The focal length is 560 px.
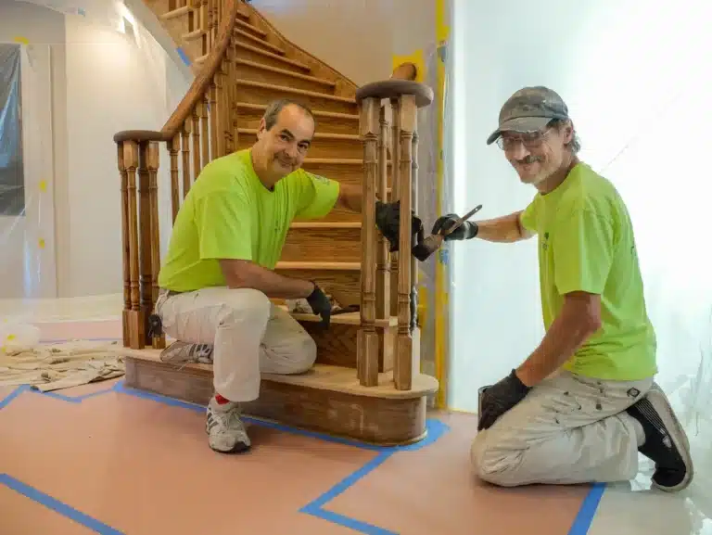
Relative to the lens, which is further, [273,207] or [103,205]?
[103,205]

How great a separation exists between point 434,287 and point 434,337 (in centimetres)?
18

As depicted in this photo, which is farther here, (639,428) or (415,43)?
(415,43)

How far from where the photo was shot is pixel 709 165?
1.51 meters

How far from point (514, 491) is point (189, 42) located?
12.2 ft

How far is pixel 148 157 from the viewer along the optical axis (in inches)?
93.5

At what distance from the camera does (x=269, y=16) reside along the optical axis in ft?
13.1

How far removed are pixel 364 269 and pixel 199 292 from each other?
57 centimetres

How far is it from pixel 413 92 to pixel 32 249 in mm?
4203

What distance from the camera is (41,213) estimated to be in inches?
186

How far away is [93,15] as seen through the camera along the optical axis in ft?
15.7

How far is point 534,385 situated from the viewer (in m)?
1.48

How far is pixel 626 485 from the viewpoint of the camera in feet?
4.72

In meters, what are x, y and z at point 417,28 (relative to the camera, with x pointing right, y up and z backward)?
(0.23, 0.88, -2.08)

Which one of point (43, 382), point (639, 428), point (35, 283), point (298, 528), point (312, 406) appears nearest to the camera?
point (298, 528)

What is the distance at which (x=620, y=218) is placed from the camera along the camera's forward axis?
1378mm

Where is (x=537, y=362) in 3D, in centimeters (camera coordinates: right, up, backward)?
(45, -24, -140)

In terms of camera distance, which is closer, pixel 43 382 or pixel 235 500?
pixel 235 500

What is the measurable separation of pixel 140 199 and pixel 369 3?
1.75 metres

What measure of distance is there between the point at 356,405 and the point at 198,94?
154 cm

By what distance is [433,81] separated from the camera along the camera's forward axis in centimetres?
203

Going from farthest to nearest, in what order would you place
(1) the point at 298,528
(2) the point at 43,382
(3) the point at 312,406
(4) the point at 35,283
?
(4) the point at 35,283, (2) the point at 43,382, (3) the point at 312,406, (1) the point at 298,528

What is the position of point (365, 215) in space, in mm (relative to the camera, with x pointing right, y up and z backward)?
(30, 158, -1716)
